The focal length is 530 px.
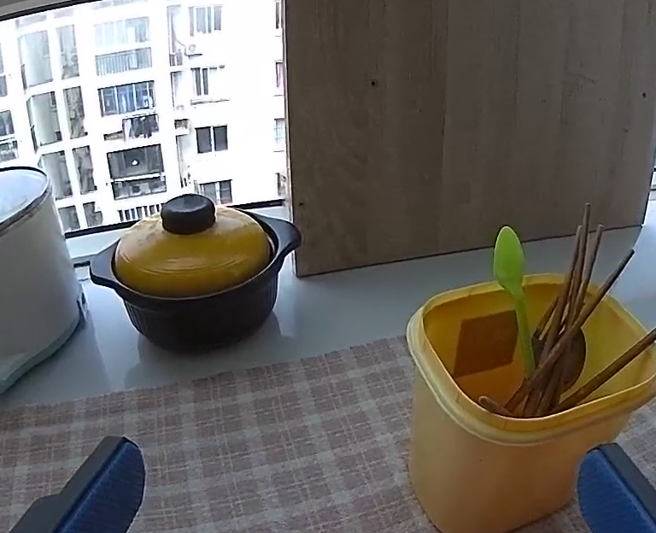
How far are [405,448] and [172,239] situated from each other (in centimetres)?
26.2

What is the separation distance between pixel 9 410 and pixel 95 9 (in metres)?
0.420

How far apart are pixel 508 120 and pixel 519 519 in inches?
17.57

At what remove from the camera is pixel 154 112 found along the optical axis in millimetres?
577

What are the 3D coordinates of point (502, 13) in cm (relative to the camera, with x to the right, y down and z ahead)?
(19.1, -28.6, 51.7)

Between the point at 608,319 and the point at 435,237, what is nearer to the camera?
the point at 608,319

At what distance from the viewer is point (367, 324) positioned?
516 mm

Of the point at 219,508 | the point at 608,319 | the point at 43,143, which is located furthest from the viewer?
the point at 43,143

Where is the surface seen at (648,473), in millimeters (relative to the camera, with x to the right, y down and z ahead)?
(259, 165, 344)

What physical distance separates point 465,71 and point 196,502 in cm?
49.2

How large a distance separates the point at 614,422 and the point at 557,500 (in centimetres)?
9.0

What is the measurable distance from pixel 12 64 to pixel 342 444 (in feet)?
1.749

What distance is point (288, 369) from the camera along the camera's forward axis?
0.457 m

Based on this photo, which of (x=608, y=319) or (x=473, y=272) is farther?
(x=473, y=272)

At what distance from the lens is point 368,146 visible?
542 millimetres

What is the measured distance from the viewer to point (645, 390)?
0.792 ft

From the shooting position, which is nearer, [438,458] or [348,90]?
[438,458]

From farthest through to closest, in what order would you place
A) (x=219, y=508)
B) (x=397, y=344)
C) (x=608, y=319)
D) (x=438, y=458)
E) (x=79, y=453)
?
(x=397, y=344)
(x=79, y=453)
(x=219, y=508)
(x=608, y=319)
(x=438, y=458)

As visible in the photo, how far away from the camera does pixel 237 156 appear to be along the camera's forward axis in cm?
63.7

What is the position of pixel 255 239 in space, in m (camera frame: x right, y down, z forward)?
(-0.066, -0.025, 0.481)

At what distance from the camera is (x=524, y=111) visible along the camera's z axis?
579mm

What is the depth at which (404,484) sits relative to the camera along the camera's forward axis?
35.5cm

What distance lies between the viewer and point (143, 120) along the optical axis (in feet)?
1.893
